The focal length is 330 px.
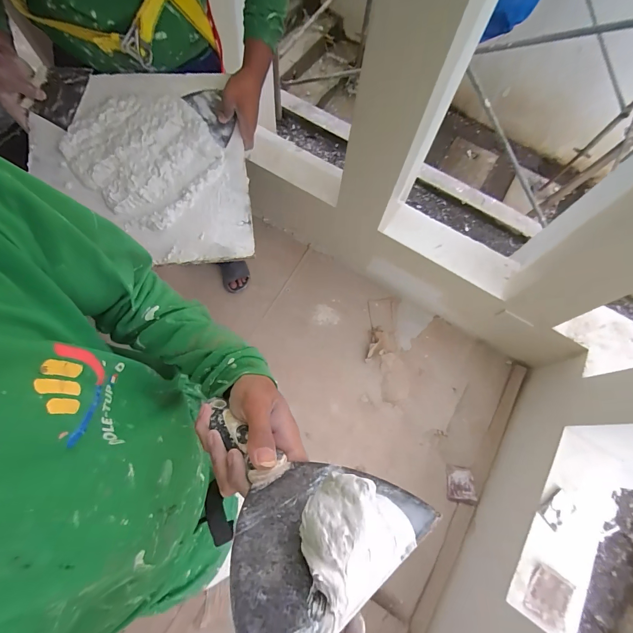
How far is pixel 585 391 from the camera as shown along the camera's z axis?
110.4 cm

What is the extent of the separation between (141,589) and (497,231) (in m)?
2.084

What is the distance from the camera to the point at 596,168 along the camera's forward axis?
201.6cm

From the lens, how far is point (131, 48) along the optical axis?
1.965ft

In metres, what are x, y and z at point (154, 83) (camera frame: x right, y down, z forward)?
(-0.327, -0.471, 0.665)

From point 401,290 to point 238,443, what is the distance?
4.501 ft

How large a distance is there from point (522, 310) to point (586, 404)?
1.193 feet

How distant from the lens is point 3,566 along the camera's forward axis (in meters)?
0.191

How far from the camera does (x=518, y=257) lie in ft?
4.644

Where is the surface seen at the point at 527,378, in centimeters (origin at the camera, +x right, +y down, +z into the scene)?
(91.8, 26.9, 143.1)

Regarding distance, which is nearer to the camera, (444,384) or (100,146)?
(100,146)

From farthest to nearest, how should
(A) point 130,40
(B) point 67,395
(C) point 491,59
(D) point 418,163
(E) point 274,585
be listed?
1. (C) point 491,59
2. (D) point 418,163
3. (A) point 130,40
4. (B) point 67,395
5. (E) point 274,585

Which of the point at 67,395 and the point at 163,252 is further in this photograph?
the point at 163,252

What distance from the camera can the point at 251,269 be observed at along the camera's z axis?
1.584m

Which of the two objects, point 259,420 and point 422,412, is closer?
point 259,420

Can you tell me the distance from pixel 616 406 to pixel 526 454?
0.361m

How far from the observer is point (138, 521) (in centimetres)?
29.1

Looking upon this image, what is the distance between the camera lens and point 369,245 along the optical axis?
1.485m

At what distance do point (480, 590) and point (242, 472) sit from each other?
141.9 centimetres

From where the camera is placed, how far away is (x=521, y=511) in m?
1.175

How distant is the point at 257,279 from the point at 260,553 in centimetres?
144.5

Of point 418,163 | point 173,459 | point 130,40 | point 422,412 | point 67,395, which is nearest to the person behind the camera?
point 67,395

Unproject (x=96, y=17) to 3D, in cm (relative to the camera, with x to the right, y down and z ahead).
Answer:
(-38.5, -52.3, 57.6)
